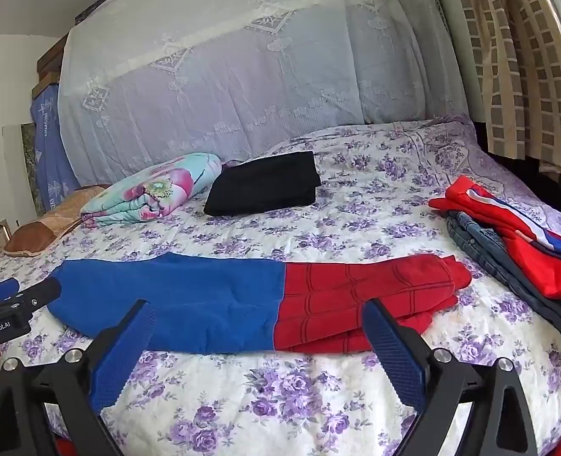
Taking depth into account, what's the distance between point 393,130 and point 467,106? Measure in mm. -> roughly 349 mm
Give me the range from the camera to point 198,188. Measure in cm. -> 85.7 cm from the camera.
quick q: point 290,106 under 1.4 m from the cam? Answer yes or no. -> Yes
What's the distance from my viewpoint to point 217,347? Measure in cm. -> Approximately 22.6 cm.
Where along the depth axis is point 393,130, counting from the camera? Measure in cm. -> About 79.1 cm.
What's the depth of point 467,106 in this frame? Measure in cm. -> Point 467,106 sits about 71.1 cm away.
